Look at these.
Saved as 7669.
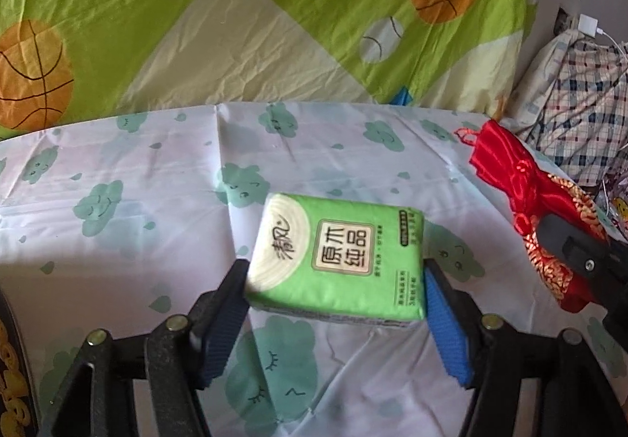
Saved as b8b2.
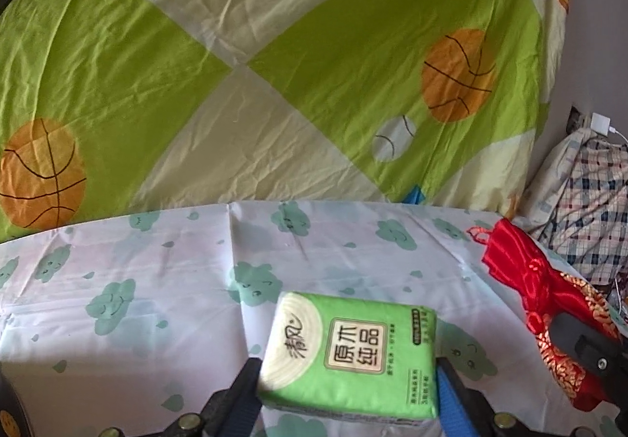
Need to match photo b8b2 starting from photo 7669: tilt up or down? Up
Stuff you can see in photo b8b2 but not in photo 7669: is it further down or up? Up
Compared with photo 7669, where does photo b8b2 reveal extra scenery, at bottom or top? Top
